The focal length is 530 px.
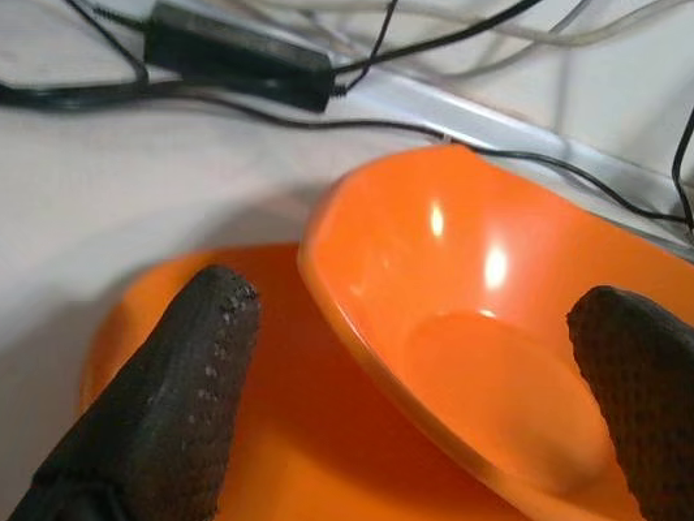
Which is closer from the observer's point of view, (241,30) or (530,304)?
(530,304)

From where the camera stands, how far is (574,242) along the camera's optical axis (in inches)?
9.56

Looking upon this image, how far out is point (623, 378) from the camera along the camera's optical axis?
0.08 meters

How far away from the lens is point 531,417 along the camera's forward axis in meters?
0.21

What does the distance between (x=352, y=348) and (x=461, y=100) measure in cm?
37.2

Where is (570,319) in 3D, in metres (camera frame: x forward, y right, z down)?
(0.102, 0.046, 0.012)

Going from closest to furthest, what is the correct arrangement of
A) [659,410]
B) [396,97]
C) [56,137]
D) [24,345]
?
[659,410]
[24,345]
[56,137]
[396,97]

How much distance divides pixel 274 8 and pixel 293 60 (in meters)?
0.05

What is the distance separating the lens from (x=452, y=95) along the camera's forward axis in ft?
1.45

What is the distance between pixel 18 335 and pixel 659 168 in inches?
20.89

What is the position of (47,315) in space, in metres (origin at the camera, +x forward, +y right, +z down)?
(0.175, -0.098, 0.018)

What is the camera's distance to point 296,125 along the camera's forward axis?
0.36 metres

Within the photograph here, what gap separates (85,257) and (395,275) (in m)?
0.12

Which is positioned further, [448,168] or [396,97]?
[396,97]

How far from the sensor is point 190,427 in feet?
0.22

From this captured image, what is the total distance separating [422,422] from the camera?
0.11 meters

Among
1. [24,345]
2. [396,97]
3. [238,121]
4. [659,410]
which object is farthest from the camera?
[396,97]

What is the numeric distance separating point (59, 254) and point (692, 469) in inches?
8.09

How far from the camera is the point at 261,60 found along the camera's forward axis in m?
0.36

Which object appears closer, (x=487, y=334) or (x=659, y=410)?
(x=659, y=410)

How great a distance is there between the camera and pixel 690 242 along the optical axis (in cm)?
47.3

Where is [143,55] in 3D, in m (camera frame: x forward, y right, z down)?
(0.354, -0.134, -0.136)

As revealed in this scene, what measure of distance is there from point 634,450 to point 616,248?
7.31 inches
